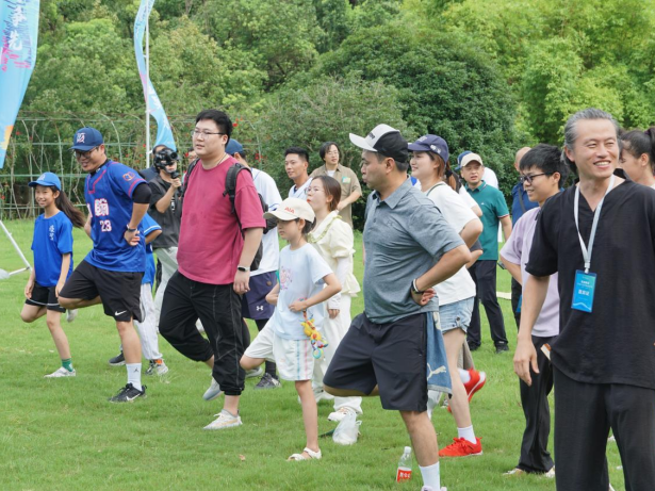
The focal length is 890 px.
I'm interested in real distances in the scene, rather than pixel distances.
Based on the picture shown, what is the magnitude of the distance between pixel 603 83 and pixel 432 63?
416 inches

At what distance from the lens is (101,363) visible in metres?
8.87

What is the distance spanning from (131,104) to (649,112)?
1932 cm

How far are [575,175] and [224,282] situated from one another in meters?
3.05

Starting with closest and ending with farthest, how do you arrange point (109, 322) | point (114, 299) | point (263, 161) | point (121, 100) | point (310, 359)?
point (310, 359)
point (114, 299)
point (109, 322)
point (263, 161)
point (121, 100)

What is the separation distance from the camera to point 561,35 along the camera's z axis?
114 ft

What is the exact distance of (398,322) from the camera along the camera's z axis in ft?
15.6

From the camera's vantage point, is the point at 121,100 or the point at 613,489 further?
the point at 121,100

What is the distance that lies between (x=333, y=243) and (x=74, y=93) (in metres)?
22.5

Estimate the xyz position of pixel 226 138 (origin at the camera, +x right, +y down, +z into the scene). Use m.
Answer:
(-0.74, -0.78, 6.56)

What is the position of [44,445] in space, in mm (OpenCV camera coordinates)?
(-1903, 1345, 6029)

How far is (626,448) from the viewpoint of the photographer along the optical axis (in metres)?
3.64

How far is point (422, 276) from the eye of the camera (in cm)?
461

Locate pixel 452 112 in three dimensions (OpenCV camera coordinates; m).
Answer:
(3.68, -3.93, 26.31)

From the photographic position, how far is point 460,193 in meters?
7.21

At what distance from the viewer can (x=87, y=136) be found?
7311mm

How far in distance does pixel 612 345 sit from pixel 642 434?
0.37 metres

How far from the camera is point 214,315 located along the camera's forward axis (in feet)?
21.4

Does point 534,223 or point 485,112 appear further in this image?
point 485,112

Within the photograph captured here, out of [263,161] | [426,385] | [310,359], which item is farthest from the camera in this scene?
[263,161]

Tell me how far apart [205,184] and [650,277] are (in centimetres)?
366

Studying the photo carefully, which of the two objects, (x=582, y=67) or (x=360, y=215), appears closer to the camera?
(x=360, y=215)

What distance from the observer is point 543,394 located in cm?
531
